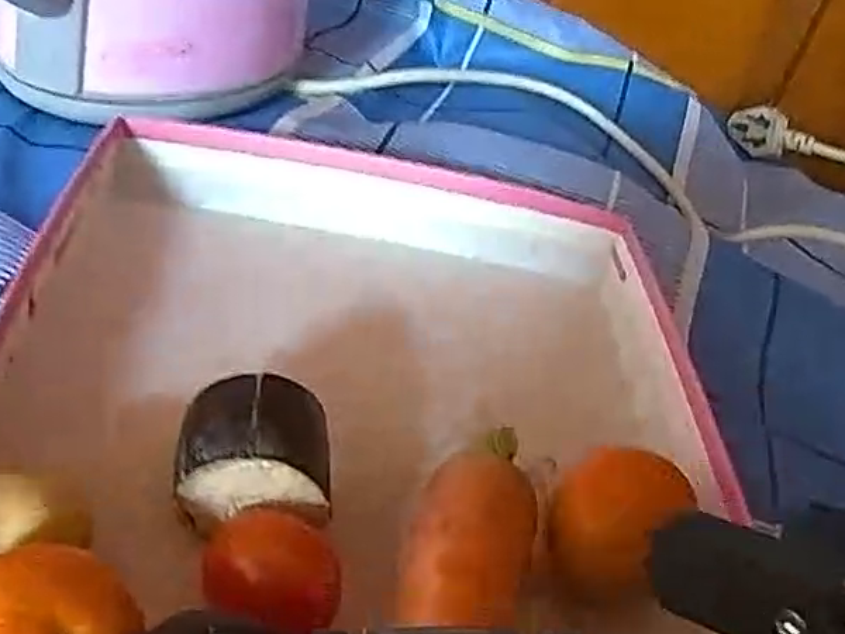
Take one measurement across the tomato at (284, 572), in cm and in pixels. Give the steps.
Actual span ≈ 3.0 cm
Endpoints: (204, 541), (341, 594)
Span in the image = sqrt((341 - 204)^2 + (594 - 541)^2) = 147 px
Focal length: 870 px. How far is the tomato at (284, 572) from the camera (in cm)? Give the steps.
Distance = focal length * actual span / span in the image = 870 * 3.0 / 147 = 17.8 cm
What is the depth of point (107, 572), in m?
0.150
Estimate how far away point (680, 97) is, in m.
0.456
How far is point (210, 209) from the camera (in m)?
0.284
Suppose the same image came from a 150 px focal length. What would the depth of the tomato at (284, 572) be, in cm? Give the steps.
Distance = focal length * actual span / span in the image = 150 * 3.0 / 147 = 3.1 cm
